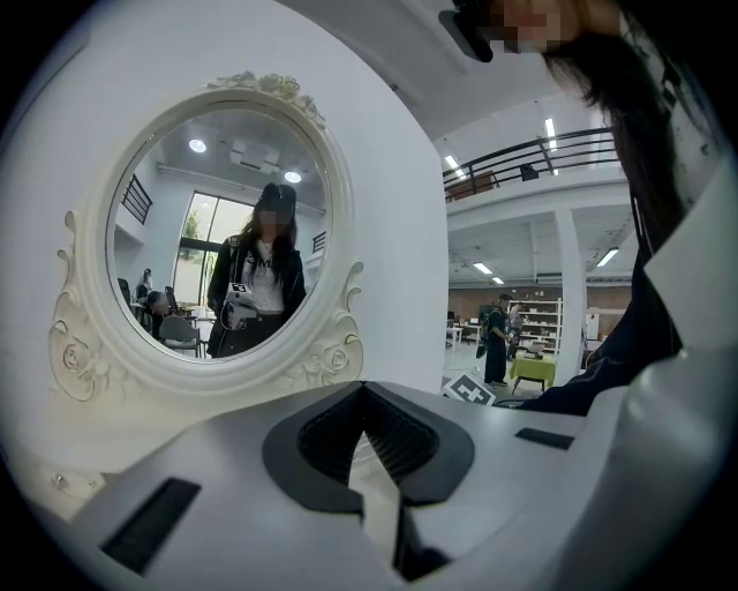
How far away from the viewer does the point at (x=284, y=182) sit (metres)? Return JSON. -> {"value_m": 0.318}
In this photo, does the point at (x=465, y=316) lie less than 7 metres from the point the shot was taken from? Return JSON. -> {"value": true}
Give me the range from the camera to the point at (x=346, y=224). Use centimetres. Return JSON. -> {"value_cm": 37.7}
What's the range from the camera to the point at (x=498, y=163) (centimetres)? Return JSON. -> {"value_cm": 214.2}
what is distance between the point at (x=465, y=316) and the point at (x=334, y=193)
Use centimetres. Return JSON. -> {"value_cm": 558.2}
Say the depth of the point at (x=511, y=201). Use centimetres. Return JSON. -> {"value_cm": 181.7}
